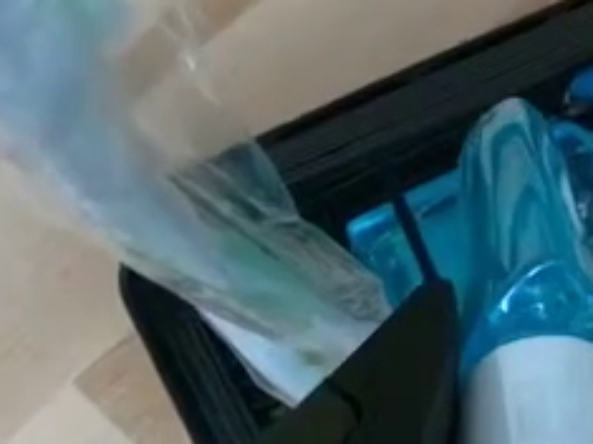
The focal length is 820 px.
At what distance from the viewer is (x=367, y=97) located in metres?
0.217

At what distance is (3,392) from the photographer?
0.711ft

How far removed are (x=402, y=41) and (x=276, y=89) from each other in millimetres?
37

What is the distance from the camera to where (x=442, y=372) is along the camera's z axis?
7.8 cm

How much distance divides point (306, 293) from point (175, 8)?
113 mm

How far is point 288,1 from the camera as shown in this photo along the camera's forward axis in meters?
0.216

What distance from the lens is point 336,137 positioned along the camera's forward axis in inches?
5.96

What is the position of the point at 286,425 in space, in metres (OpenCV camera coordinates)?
(-0.001, 0.017, 0.070)

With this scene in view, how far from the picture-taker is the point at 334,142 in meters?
0.151

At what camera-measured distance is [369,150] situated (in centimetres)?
15.1

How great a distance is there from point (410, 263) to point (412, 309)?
0.069 metres

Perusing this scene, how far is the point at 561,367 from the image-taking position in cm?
8.3

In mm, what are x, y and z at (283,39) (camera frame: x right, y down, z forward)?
(-3, -48, 217)

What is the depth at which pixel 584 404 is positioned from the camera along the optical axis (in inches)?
3.08

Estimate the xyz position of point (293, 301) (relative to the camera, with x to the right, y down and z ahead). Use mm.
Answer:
(0, 11, 123)
